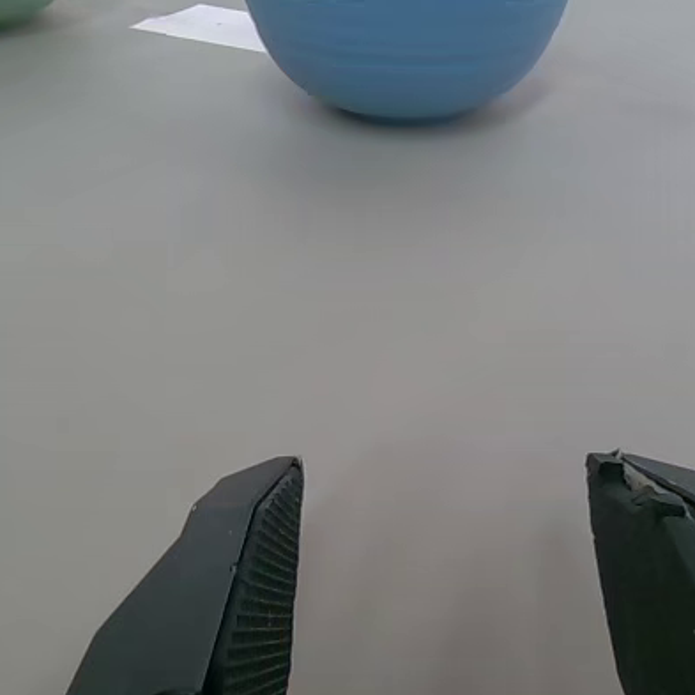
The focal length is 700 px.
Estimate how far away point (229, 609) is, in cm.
6.5
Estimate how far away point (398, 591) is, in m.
0.11
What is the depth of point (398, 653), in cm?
10.0
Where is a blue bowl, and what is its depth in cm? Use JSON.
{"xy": [402, 50], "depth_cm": 23.2}
